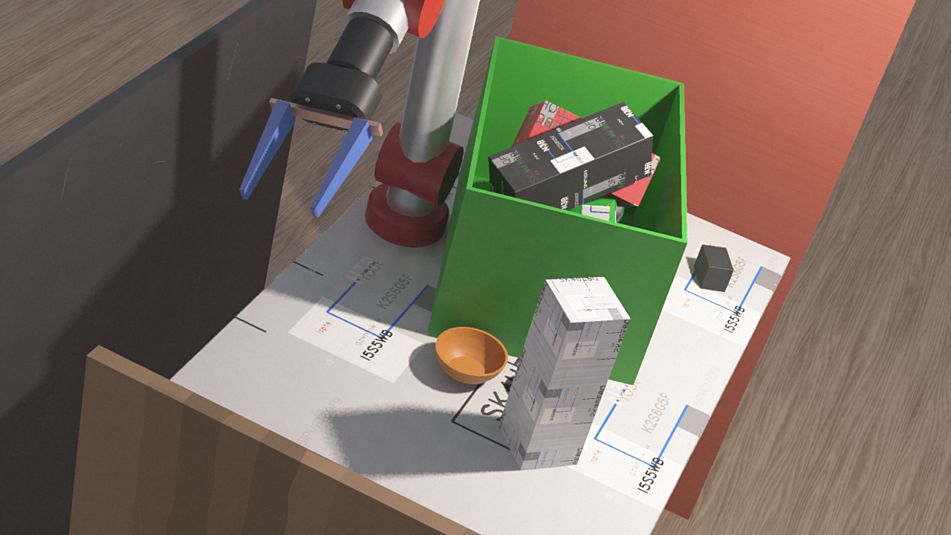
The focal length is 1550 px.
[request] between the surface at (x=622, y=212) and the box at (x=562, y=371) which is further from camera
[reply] the surface at (x=622, y=212)
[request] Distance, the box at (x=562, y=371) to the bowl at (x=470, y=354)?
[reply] around 0.24 m
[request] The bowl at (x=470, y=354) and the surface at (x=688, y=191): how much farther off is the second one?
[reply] around 0.63 m
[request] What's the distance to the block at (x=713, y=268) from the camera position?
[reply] around 2.07 m
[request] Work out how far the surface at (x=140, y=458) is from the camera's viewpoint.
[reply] around 1.56 m
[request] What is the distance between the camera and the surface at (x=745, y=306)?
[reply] around 2.08 m
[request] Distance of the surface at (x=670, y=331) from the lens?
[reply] around 2.00 m
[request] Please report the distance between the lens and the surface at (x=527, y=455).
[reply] around 1.72 m
